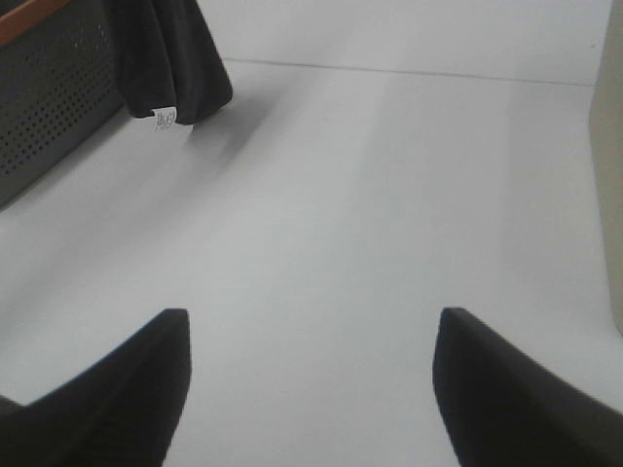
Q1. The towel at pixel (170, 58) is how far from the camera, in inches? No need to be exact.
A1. approximately 20 in

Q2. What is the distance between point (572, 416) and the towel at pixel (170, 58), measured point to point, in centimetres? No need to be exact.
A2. approximately 50 cm

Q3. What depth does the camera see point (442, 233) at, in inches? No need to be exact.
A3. approximately 18 in

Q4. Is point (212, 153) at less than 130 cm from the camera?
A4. yes

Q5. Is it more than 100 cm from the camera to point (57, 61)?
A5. no

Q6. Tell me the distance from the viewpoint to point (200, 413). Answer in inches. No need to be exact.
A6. approximately 15 in

